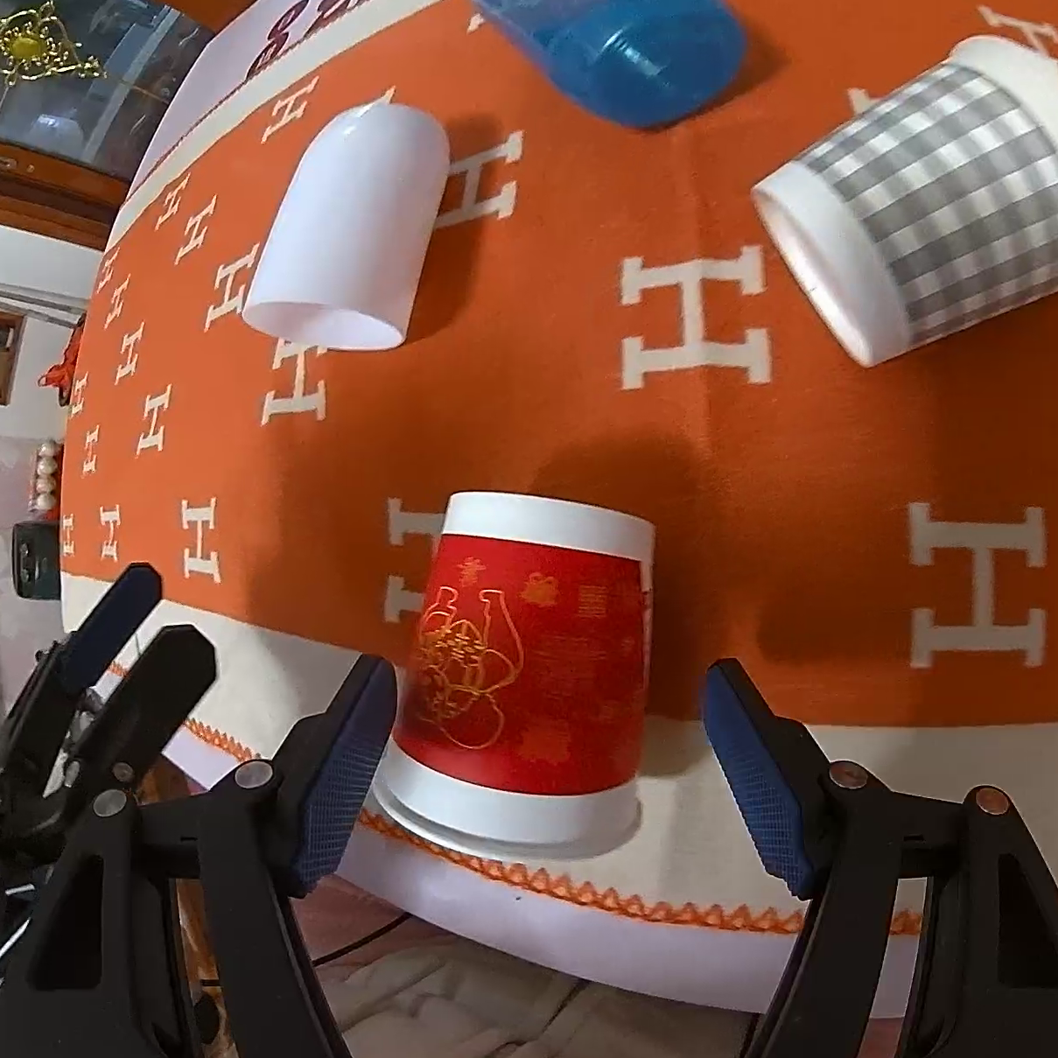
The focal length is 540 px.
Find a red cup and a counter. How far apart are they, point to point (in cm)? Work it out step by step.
Red cup: pixel (524, 669), depth ≈ 11.2 cm
Counter: pixel (830, 476), depth ≈ 13.5 cm
Offset in the image plane ≈ 9.6 cm
Depth offset = 13.5 - 11.2 = 2.3 cm
Distance = √(offset in the image plane² + depth offset²) = √(9.6² + 2.3²) = 9.9 cm
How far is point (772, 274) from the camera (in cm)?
14.1
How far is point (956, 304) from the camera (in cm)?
8.5
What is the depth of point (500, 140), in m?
0.182
